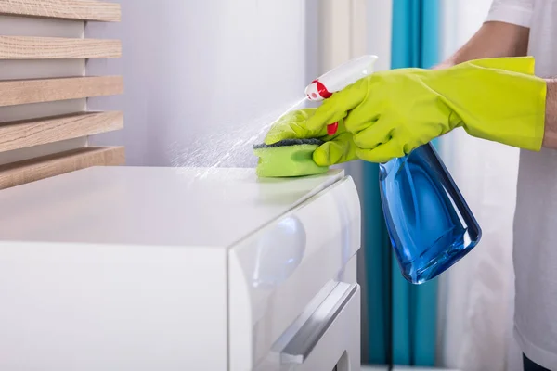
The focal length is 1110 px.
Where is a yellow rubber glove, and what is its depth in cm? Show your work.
Pixel: (436, 107)
Edges: (291, 133), (544, 95)
Apparent span = sqrt((544 - 291)^2 + (133 - 95)^2) = 256 px
Real span ≈ 31.0 cm
Depth = focal length * real span / apparent span = 1110 * 31.0 / 256 = 134.4 cm
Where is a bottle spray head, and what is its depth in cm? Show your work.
Pixel: (340, 81)
Edges: (311, 100), (371, 55)
Apparent span = sqrt((371 - 311)^2 + (100 - 55)^2) = 75 px
Real span ≈ 8.9 cm
Depth = focal length * real span / apparent span = 1110 * 8.9 / 75 = 131.7 cm
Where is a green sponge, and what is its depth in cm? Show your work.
Pixel: (288, 159)
Edges: (257, 162), (328, 167)
Apparent span = sqrt((328 - 257)^2 + (167 - 162)^2) = 71 px
Real span ≈ 8.7 cm
Depth = focal length * real span / apparent span = 1110 * 8.7 / 71 = 136.0 cm
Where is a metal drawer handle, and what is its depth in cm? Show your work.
Pixel: (317, 325)
Edges: (285, 363), (351, 284)
Apparent span = sqrt((351 - 285)^2 + (363 - 284)^2) = 103 px
Real span ≈ 11.5 cm
Depth = focal length * real span / apparent span = 1110 * 11.5 / 103 = 123.9 cm
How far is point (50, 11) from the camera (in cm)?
147.9
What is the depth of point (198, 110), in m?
1.96
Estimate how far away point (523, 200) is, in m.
1.65
